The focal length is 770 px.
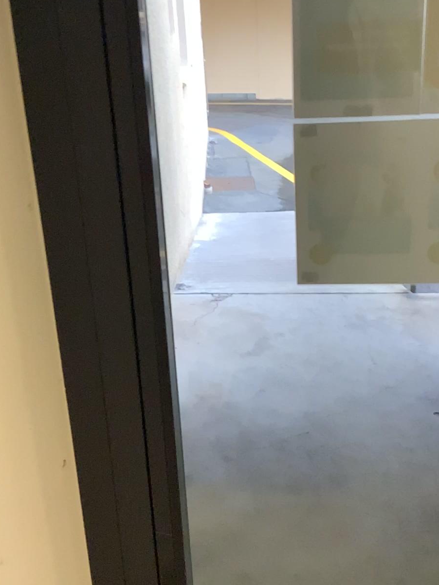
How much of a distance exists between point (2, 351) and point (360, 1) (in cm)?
79

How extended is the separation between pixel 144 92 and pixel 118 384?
545 millimetres

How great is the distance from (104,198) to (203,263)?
2529 millimetres

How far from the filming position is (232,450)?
2735mm

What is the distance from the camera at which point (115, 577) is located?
1.66m

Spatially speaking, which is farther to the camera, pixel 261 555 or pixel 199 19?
pixel 199 19

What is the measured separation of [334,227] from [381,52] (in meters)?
0.31

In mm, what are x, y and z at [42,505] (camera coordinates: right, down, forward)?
(-300, 361, 1342)

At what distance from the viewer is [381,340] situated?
3.41 m

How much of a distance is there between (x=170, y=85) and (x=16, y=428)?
2690mm

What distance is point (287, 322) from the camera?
3.65 meters

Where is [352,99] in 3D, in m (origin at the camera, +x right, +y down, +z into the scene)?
(0.23, -0.33, 1.29)

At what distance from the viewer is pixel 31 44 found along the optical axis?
4.15 ft

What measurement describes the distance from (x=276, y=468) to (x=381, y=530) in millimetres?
458

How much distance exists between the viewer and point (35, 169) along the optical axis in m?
1.35

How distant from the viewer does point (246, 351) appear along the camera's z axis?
340 cm

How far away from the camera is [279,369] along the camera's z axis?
324cm

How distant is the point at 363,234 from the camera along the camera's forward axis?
1382 millimetres

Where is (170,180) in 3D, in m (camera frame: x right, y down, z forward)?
(-0.22, -0.51, 3.49)
